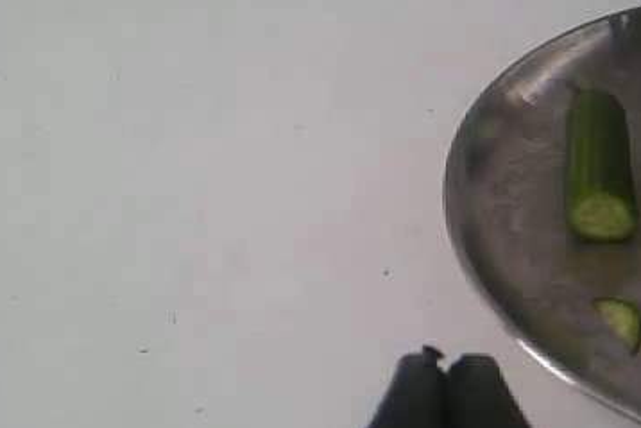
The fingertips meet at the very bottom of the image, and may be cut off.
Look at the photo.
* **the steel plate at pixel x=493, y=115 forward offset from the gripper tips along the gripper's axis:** 276 mm
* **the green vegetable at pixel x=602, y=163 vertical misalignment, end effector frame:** Down 38 mm
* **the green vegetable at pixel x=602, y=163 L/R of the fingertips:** Right
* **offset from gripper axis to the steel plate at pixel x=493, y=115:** Right 25 mm; down 37 mm
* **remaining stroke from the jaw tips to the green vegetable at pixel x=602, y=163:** 215 mm
